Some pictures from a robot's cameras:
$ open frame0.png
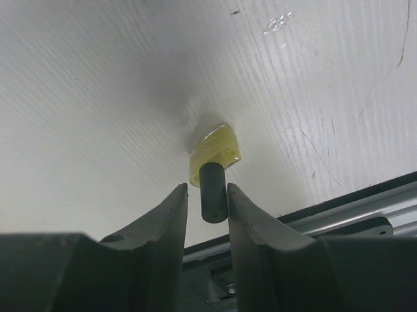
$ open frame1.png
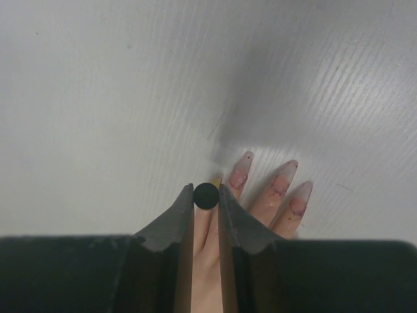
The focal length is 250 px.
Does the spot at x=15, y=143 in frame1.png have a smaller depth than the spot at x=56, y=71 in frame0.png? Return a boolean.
False
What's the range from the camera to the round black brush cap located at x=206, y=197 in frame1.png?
Approx. 13.6 cm
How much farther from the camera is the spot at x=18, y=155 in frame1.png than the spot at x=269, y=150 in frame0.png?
5.4 cm
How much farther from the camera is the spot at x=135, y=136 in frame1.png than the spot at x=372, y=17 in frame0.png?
5.9 cm
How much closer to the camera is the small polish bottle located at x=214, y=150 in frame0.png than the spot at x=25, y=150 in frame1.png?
8.4 cm
